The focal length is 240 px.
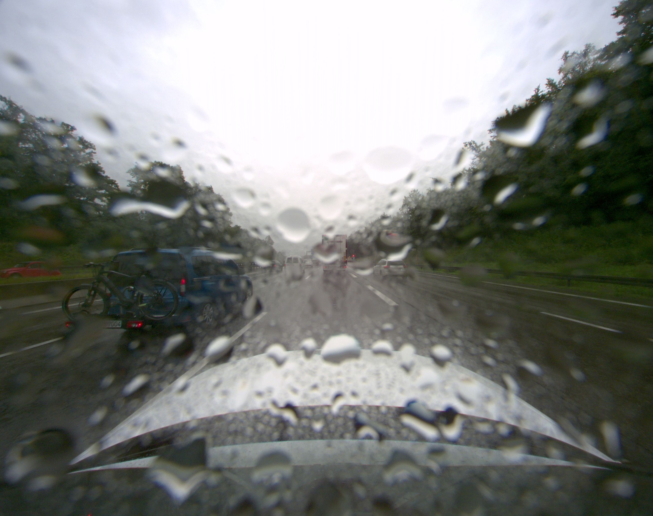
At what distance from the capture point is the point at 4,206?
3520 cm

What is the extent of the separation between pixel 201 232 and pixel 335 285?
68.7m

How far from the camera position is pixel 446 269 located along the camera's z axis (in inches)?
977

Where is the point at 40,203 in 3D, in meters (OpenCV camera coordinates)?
(-46.57, -8.37, 39.15)

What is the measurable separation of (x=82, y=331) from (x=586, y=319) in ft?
33.5

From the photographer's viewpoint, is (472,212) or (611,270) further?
(472,212)

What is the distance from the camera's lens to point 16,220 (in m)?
35.1

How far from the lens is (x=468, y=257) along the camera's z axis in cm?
2661

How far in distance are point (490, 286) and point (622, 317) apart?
22.4ft

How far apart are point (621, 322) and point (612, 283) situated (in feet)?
24.7

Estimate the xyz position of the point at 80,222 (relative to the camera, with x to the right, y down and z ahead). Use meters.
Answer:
(-44.95, -5.95, 43.82)

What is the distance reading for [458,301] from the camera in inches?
318

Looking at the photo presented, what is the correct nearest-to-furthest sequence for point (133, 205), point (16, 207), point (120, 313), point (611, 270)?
point (120, 313)
point (611, 270)
point (16, 207)
point (133, 205)

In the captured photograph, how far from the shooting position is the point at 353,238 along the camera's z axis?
2502 centimetres

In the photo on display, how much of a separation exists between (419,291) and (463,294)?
173cm

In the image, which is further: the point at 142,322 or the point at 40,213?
the point at 40,213

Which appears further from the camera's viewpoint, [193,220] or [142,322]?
[193,220]

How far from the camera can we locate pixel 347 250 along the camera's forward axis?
25039 mm

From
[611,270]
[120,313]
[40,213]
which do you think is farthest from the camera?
[40,213]

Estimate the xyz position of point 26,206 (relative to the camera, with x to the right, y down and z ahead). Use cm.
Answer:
(-5160, -829, 4138)

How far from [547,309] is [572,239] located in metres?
15.6

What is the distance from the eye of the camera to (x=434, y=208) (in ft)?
135

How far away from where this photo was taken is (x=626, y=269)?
11279 mm
